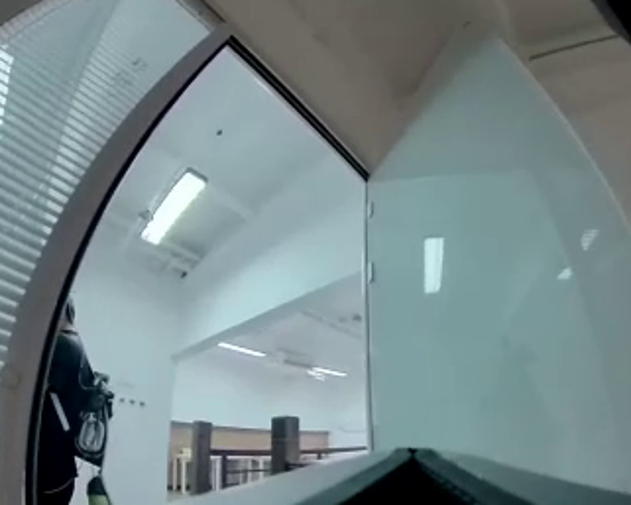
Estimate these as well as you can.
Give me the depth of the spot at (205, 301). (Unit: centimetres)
368

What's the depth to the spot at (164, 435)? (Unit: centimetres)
346

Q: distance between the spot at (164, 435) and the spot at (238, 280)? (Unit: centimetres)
234

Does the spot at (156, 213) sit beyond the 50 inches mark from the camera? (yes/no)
Yes

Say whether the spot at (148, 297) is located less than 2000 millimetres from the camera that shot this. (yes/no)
No

